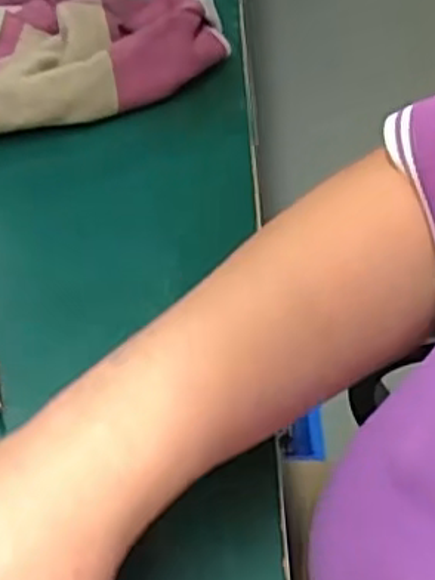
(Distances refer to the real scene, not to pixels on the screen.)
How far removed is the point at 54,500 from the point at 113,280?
0.18 meters

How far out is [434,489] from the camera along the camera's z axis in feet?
0.77

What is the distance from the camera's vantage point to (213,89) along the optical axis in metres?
0.47

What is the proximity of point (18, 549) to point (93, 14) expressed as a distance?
0.32 meters

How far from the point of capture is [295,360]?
0.28 meters

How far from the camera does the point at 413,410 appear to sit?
0.840 ft

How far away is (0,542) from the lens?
204mm

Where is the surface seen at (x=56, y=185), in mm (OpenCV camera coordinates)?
(-81, -52, 415)

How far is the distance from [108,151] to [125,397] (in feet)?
0.72

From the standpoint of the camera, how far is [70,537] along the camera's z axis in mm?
214

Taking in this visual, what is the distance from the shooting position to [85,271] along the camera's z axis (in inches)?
15.29

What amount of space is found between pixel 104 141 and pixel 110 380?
0.22 meters

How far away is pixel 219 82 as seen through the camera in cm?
46.8

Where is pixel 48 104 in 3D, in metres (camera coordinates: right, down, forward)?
(-0.087, -0.094, 0.427)

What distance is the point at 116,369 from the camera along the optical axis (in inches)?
9.84

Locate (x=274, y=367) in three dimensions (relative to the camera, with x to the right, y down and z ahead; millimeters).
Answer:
(19, 26, 277)

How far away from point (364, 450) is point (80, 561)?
0.10 metres

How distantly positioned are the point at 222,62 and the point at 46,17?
0.10m
